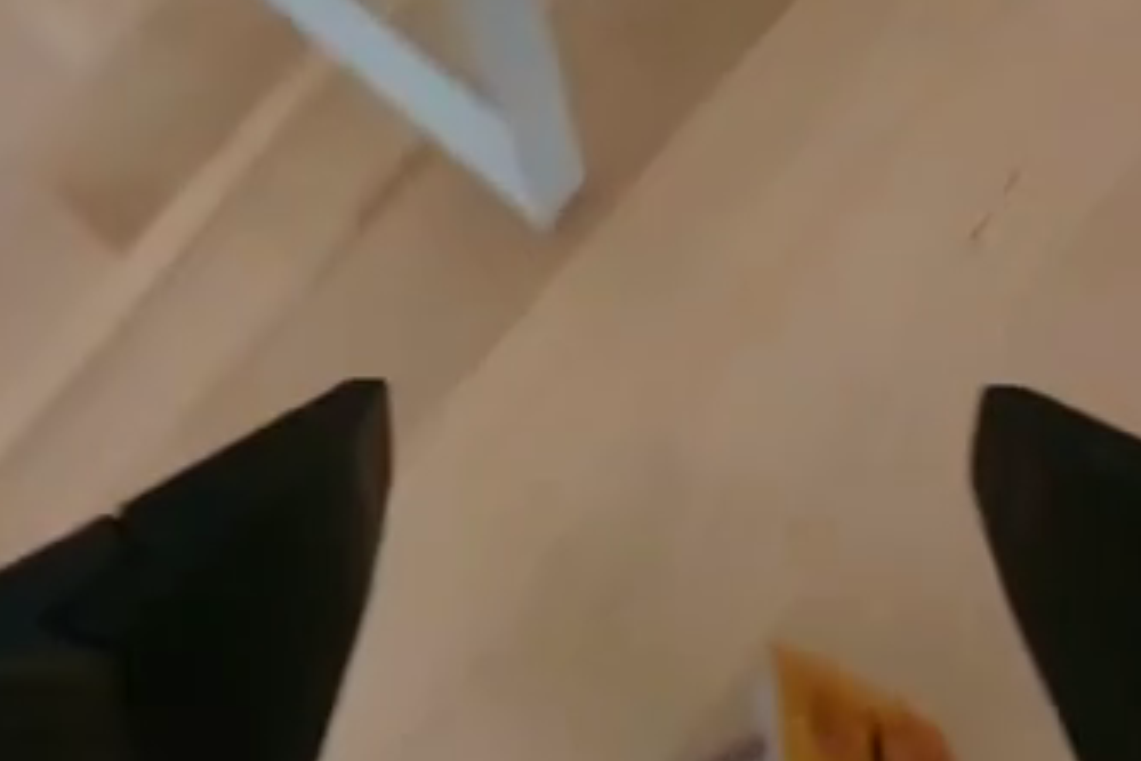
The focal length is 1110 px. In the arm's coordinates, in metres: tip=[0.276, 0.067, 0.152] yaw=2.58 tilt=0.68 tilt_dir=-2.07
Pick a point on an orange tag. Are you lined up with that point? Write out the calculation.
Orange tag: pixel (865, 755)
Spot straight below the gripper: (661, 539)
Gap right in the image ≈ 0.034 m
Gap up in the image ≈ -0.041 m
Image right, in the arm's axes = (cos(yaw), sin(yaw)) = (cos(2.58), sin(2.58)) = (-0.846, 0.533)
Image up, in the arm's axes = (-sin(yaw), cos(yaw)) = (-0.533, -0.846)
Move = gap right × image right + gap up × image up = 0.034 × (-0.846, 0.533) + (-0.041) × (-0.533, -0.846) = (-0.007, 0.053) m
Goal = tip + move = (0.276, 0.067) + (-0.007, 0.053) = (0.269, 0.120) m
Distance to move = √((-0.007)² + 0.053²) = 0.053 m
Lined up (within 0.02 m)? 0.053 ≥ 0.02, so no
